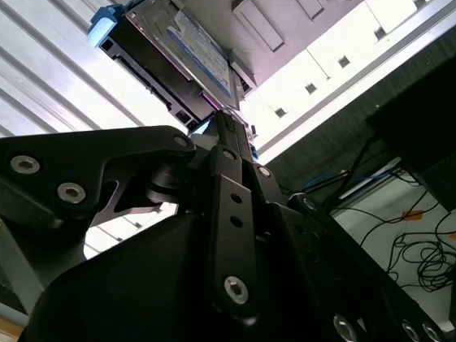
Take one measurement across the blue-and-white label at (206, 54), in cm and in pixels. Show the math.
Actual size ≈ 5.7 cm
Edge pixels: (175, 21), (230, 79)
Apparent size = √((230 − 175)² + (79 − 21)²) = 80 px
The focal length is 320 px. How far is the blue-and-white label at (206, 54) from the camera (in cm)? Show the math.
Depth = focal length × actual size ÷ apparent size = 320 × 5.7 ÷ 80 = 22.8 cm
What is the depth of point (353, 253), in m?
0.094
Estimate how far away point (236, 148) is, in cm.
13.6
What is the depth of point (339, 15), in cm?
28.8
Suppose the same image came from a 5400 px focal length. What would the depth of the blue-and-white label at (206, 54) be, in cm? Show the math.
Depth = focal length × actual size ÷ apparent size = 5400 × 5.7 ÷ 80 = 384.8 cm
